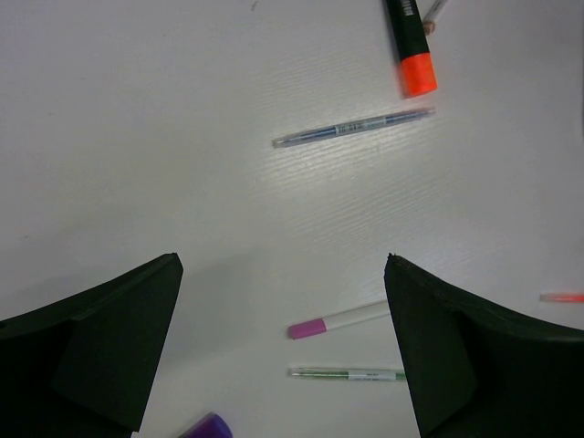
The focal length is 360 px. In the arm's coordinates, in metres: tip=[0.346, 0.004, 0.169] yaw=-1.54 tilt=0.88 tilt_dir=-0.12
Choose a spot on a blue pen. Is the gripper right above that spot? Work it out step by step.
Blue pen: at (386, 120)
Spot straight below the gripper: (254, 241)
Error right in the picture ≈ 0.120 m
Error up in the picture ≈ 0.107 m
Picture right, in the arm's axes = (cos(yaw), sin(yaw)) = (cos(-1.54), sin(-1.54)) = (0.031, -1.000)
Picture up, in the arm's axes = (-sin(yaw), cos(yaw)) = (1.000, 0.031)
Move = error right · picture right + error up · picture up = 0.120 · (0.031, -1.000) + 0.107 · (1.000, 0.031) = (0.111, -0.117) m
Target = tip + move = (0.346, 0.004) + (0.111, -0.117) = (0.457, -0.113) m
Distance to move = √(0.111² + (-0.117)²) = 0.161 m
Lined up (within 0.02 m)? 0.161 ≥ 0.02, so no
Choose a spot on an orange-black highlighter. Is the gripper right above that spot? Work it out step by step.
Orange-black highlighter: at (418, 78)
Spot straight below the gripper: (254, 241)
Error right in the picture ≈ 0.145 m
Error up in the picture ≈ 0.144 m
Picture right, in the arm's axes = (cos(yaw), sin(yaw)) = (cos(-1.54), sin(-1.54)) = (0.031, -1.000)
Picture up, in the arm's axes = (-sin(yaw), cos(yaw)) = (1.000, 0.031)
Move = error right · picture right + error up · picture up = 0.145 · (0.031, -1.000) + 0.144 · (1.000, 0.031) = (0.148, -0.141) m
Target = tip + move = (0.346, 0.004) + (0.148, -0.141) = (0.494, -0.137) m
Distance to move = √(0.148² + (-0.141)²) = 0.204 m
Lined up (within 0.02 m)? 0.204 ≥ 0.02, so no
